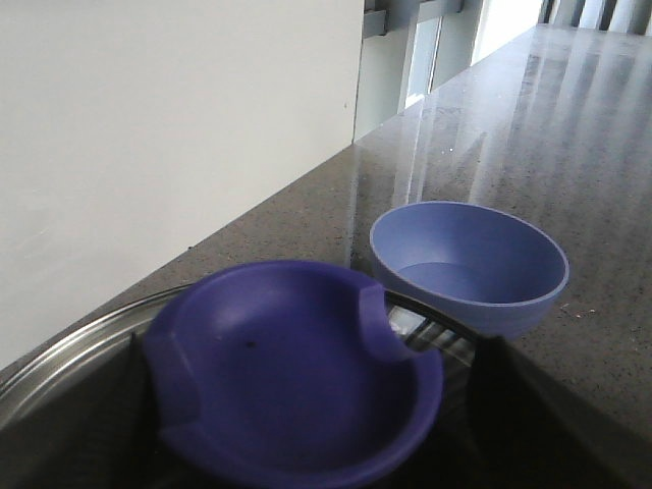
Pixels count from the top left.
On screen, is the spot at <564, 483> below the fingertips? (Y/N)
Y.
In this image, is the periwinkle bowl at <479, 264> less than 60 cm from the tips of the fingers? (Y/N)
Y.
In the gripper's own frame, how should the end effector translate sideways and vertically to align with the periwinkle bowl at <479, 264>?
14.3 cm to the right and 12.2 cm down.
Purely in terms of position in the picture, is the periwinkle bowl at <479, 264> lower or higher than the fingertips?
Higher.
